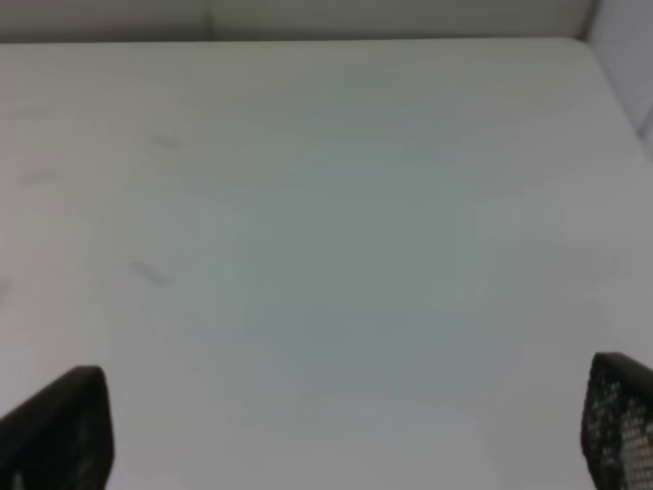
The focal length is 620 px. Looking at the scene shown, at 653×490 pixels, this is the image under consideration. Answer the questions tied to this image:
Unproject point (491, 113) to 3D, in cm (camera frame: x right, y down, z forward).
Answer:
(15.5, -12.6, 59.6)

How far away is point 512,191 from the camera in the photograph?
53.0 cm

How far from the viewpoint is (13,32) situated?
660 millimetres

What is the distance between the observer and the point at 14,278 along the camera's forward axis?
0.457 m

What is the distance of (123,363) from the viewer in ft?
1.362

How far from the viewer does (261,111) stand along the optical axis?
23.17 inches

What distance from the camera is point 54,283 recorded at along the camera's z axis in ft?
1.493

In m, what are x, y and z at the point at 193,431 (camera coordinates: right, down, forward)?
(-0.084, 0.115, 0.387)

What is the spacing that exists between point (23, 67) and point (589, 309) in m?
0.561

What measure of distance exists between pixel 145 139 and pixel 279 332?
0.236 meters

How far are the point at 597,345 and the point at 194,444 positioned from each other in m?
0.279

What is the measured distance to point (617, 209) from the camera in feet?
1.709

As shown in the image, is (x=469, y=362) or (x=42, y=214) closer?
(x=469, y=362)

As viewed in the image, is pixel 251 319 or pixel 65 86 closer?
pixel 251 319

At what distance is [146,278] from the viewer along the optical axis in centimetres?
46.0

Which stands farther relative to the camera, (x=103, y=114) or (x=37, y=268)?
(x=103, y=114)

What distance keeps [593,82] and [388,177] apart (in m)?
0.259

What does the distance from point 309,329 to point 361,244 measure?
0.288ft

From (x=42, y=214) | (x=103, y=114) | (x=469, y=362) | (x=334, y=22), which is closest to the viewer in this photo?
(x=469, y=362)

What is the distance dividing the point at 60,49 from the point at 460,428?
0.536 m

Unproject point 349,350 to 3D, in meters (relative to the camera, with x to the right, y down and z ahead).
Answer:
(0.014, 0.072, 0.427)

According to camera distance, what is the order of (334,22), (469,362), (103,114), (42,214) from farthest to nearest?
(334,22) > (103,114) > (42,214) > (469,362)

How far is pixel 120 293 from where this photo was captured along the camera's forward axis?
0.451 m
